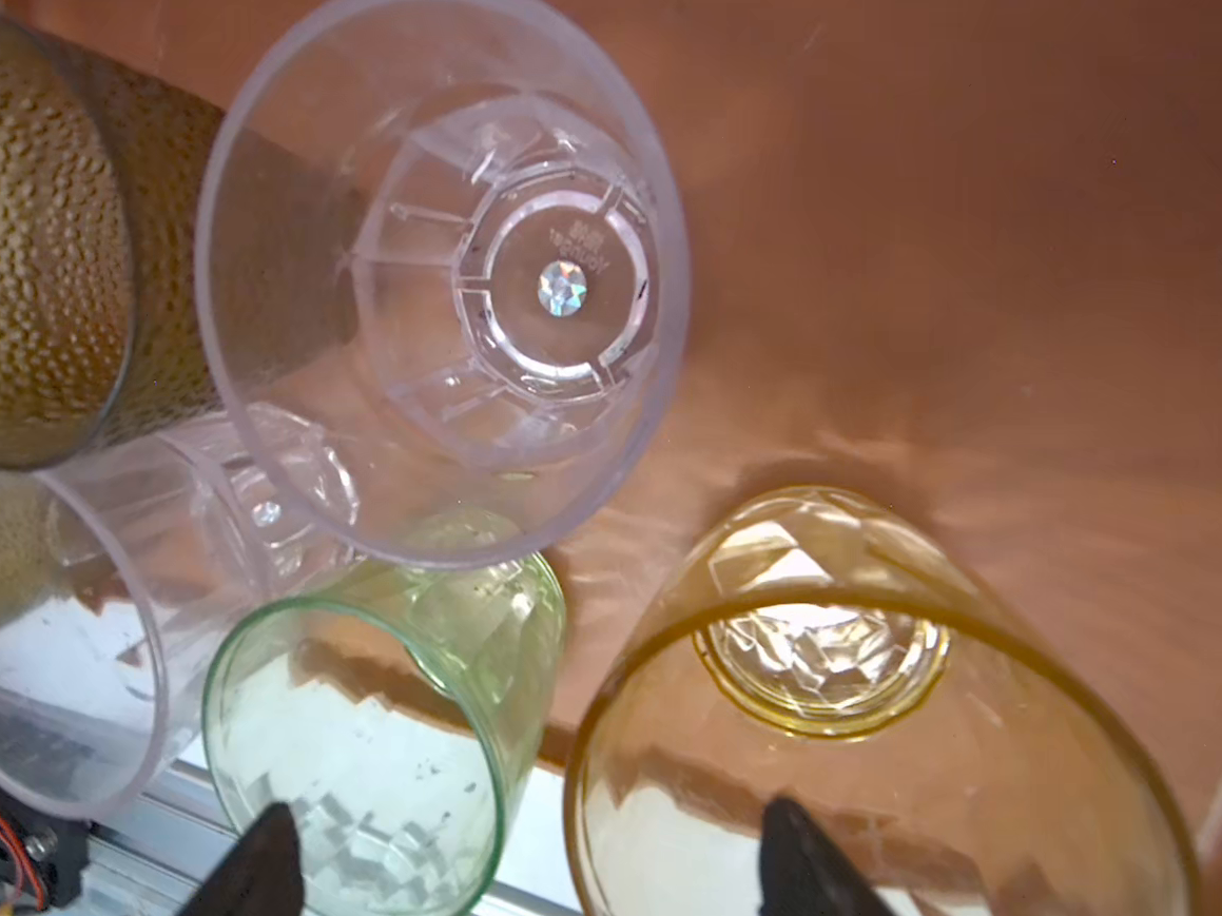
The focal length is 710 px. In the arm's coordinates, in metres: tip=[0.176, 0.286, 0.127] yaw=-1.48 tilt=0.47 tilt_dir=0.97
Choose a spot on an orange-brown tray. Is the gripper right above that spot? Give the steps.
Orange-brown tray: pixel (1081, 134)
Where the gripper would land: (656, 558)
Offset right in the image ≈ 0.086 m
Offset up in the image ≈ 0.099 m
Image right, in the arm's axes = (cos(yaw), sin(yaw)) = (cos(-1.48), sin(-1.48)) = (0.091, -0.996)
Image up, in the arm's axes = (-sin(yaw), cos(yaw)) = (0.996, 0.091)
Move = offset right · image right + offset up · image up = 0.086 · (0.091, -0.996) + 0.099 · (0.996, 0.091) = (0.106, -0.077) m
Goal = tip + move = (0.176, 0.286) + (0.106, -0.077) = (0.282, 0.209) m
Distance to move = √(0.106² + (-0.077)²) = 0.131 m
Lined up (within 0.02 m)? 0.131 ≥ 0.02, so no
